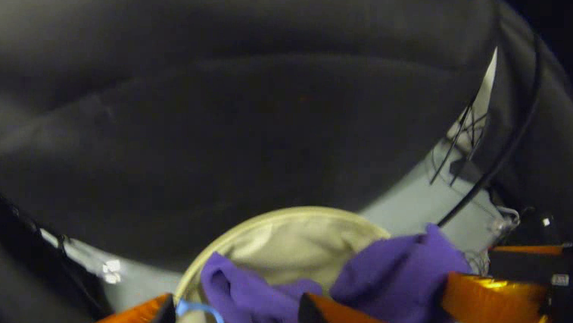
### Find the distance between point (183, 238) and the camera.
about 561mm

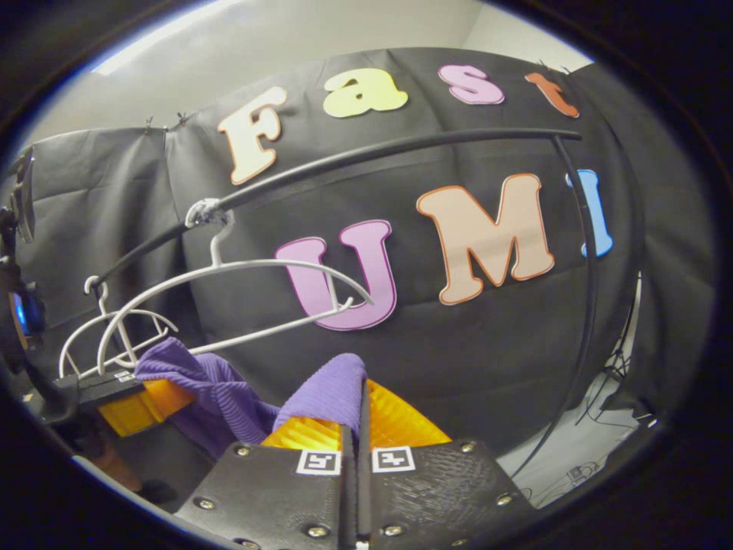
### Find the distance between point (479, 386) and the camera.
about 605mm

